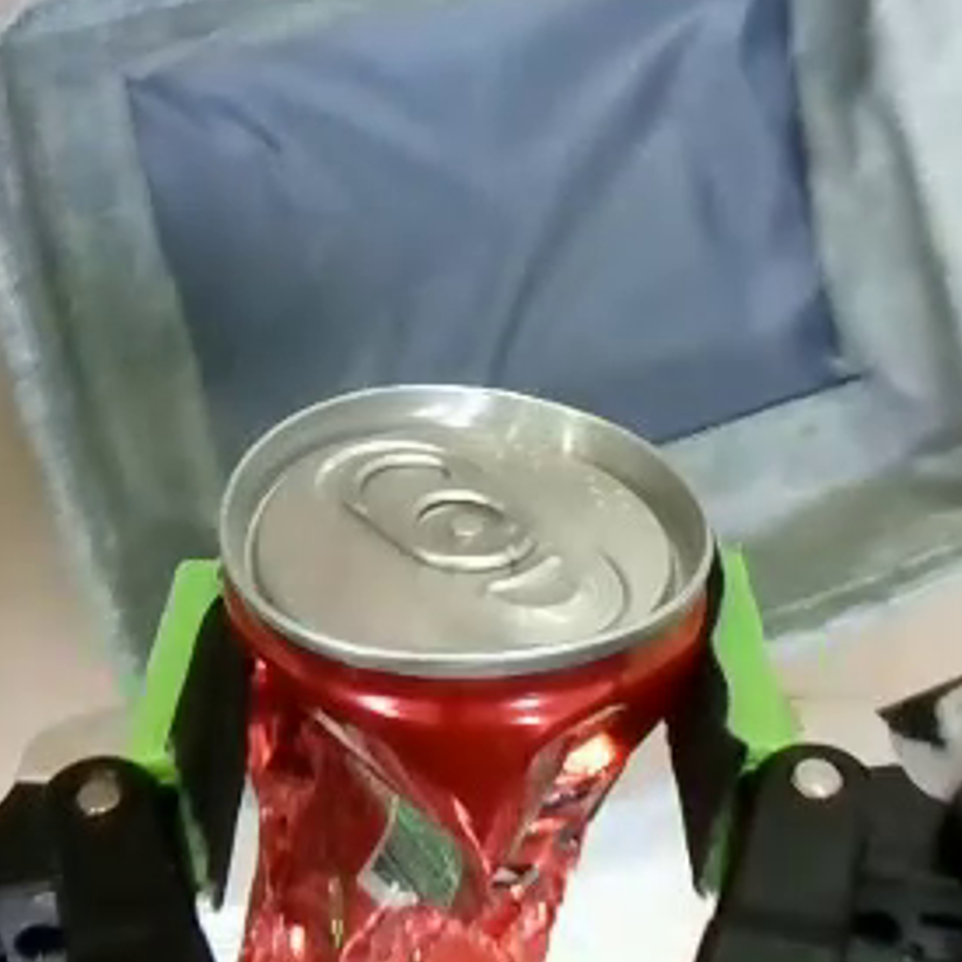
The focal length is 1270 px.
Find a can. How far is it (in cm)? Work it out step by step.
Location: (467, 571)
Endpoints: (251, 725), (667, 712)
Size in the image = √((667 − 251)² + (725 − 712)²) = 416 px
Physical size ≈ 4.4 cm
Depth = focal length × physical size / size in the image = 1270 × 4.4 / 416 = 13.4 cm
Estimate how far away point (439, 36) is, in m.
0.363
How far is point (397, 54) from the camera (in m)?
0.362
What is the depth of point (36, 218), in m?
0.326
